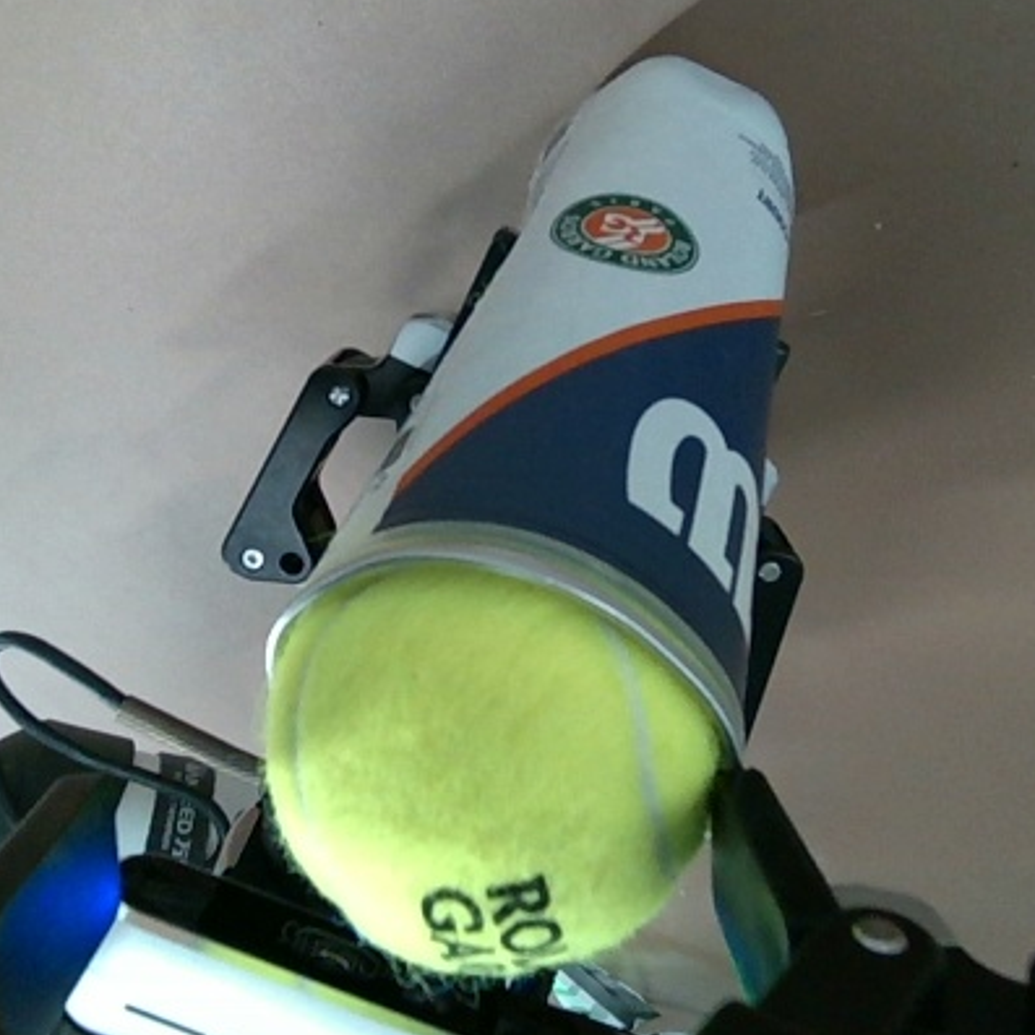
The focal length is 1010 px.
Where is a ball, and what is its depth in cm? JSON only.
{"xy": [488, 767], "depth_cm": 13.1}
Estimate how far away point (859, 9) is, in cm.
26.5
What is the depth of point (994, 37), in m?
0.26
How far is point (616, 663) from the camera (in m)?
0.14
